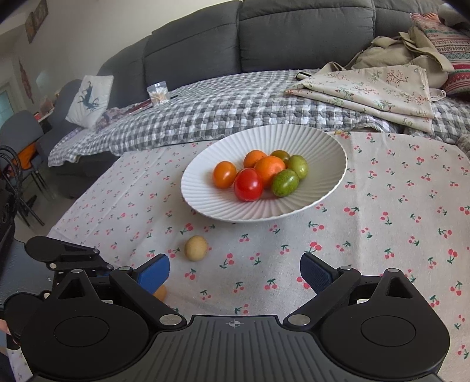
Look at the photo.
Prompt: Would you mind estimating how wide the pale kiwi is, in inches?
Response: 1.1 inches

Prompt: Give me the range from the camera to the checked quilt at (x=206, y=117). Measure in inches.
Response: 18.0 inches

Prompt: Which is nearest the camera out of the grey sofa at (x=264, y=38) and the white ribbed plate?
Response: the white ribbed plate

